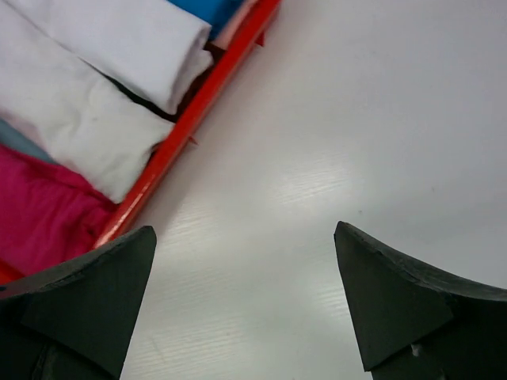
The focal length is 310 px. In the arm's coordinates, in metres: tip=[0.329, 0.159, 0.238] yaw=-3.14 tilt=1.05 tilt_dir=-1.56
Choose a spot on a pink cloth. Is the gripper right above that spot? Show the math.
Pink cloth: at (53, 214)
Spot straight below the gripper: (254, 241)
Offset right in the image ≈ -0.175 m
Offset up in the image ≈ 0.023 m
Image right, in the arm's axes = (cos(yaw), sin(yaw)) = (cos(-3.14), sin(-3.14)) = (-1.000, -0.002)
Image up, in the arm's axes = (-sin(yaw), cos(yaw)) = (0.002, -1.000)
Move = offset right × image right + offset up × image up = -0.175 × (-1.000, -0.002) + 0.023 × (0.002, -1.000) = (0.175, -0.023) m
Target = tip + move = (0.329, 0.159) + (0.175, -0.023) = (0.504, 0.136) m
Distance to move = √(0.175² + (-0.023)²) = 0.177 m
Lined up (within 0.02 m)? 0.177 ≥ 0.02, so no
